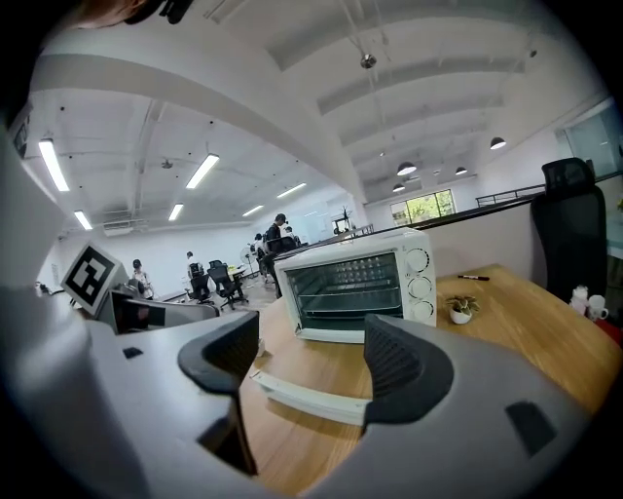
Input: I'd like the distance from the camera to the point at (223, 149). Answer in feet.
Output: 8.7
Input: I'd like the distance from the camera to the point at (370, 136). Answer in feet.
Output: 11.2
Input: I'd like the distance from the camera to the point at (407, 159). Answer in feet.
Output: 14.0
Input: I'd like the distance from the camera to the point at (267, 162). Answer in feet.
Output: 12.0
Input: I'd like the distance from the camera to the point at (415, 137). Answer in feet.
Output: 10.7
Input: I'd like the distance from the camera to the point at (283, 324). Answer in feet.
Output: 1.9
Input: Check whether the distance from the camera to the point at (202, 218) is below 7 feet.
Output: No
